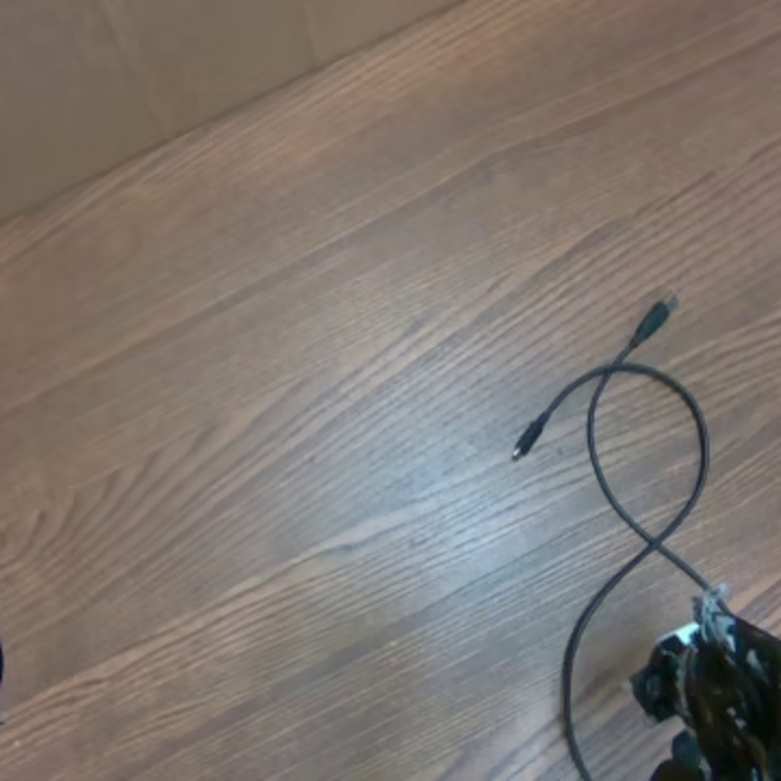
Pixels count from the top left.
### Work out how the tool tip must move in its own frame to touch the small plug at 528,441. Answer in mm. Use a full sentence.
The TCP reaches the small plug at 528,441 after a tool-frame translation of 127 mm right, 188 mm down and 378 mm forward.

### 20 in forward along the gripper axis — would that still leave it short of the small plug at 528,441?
Nope.

